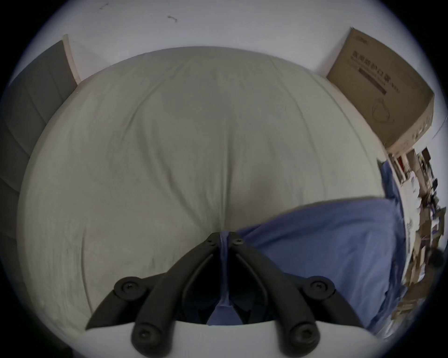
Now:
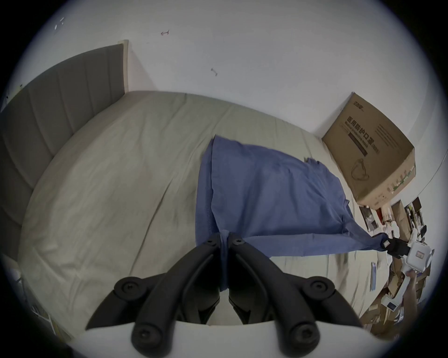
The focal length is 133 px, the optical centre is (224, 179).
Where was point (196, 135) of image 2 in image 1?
[150, 81]
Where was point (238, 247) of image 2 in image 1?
on the gripper
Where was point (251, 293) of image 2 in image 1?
on the gripper
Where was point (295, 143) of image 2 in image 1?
[302, 77]
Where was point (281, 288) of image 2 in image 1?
on the gripper
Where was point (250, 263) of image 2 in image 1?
on the gripper
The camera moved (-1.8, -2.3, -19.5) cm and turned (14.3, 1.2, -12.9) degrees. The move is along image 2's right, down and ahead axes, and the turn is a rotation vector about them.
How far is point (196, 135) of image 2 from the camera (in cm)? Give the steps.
In image 1: (150, 81)
Lens distortion: too large to triangulate
Estimated depth: about 43.5 cm
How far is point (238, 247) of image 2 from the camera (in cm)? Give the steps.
In image 1: it moves with the camera, so can't triangulate
Estimated depth: about 7.9 cm
